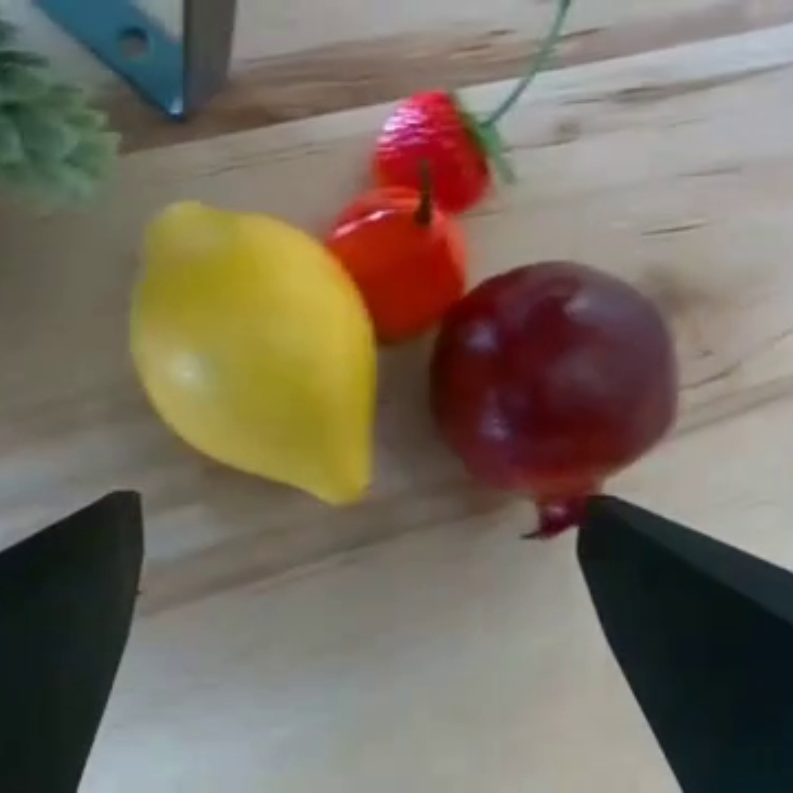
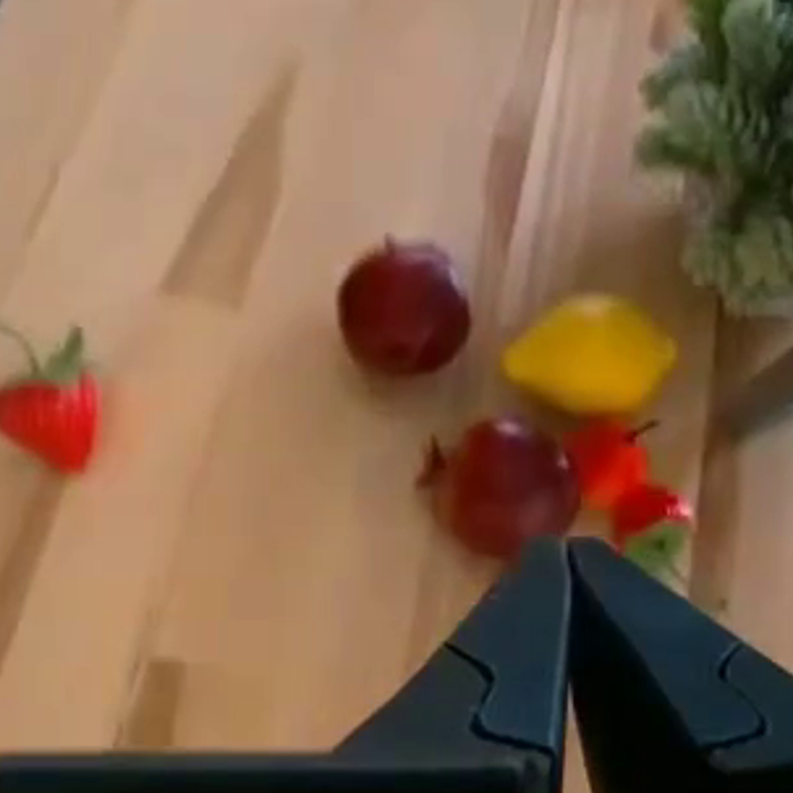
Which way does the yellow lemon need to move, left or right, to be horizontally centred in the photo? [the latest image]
Left
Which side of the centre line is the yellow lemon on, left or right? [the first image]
Left
